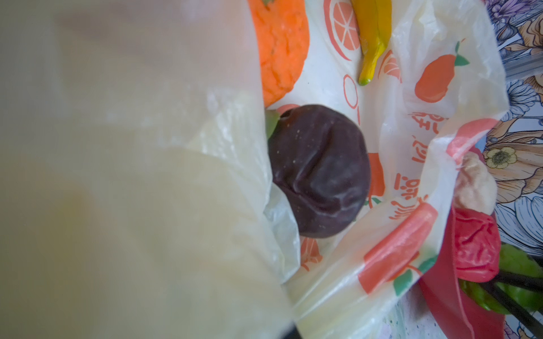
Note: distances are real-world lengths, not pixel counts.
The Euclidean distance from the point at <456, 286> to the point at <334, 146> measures 0.17 meters.
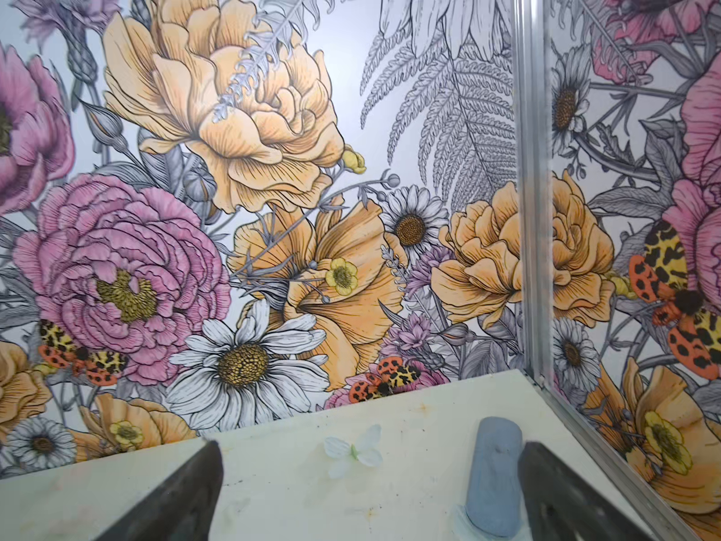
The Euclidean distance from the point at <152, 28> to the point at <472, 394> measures 0.74 meters.
